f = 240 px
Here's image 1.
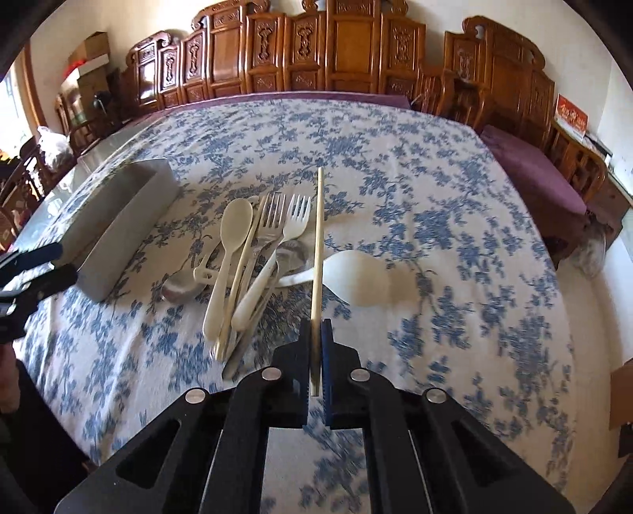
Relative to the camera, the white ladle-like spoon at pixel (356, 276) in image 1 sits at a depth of 19 cm.
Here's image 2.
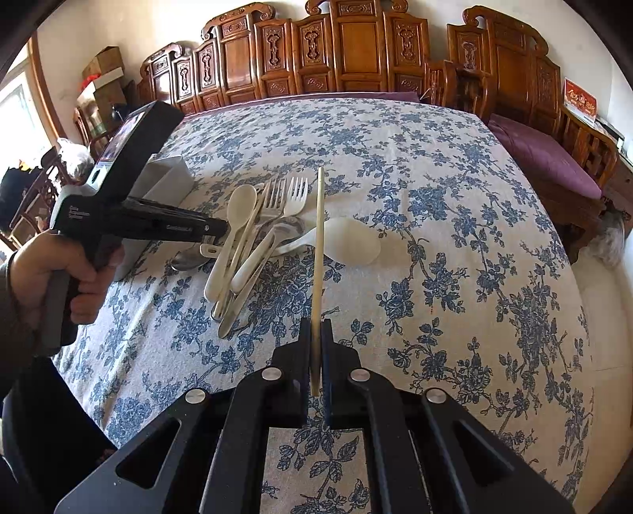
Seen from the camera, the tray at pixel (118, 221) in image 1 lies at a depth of 21 cm.
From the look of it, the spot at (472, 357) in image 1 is 16 cm from the camera.
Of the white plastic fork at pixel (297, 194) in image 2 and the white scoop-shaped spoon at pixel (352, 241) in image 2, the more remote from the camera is the white plastic fork.
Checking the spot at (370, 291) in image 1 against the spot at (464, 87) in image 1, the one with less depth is the spot at (370, 291) in image 1.
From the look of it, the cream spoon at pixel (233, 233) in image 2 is 25 cm from the camera.
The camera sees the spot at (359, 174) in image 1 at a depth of 31 cm.
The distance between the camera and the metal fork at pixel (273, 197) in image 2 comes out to 29 cm.
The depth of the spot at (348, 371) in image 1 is 8 cm.
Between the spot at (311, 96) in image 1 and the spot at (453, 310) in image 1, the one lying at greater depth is the spot at (311, 96) in image 1.
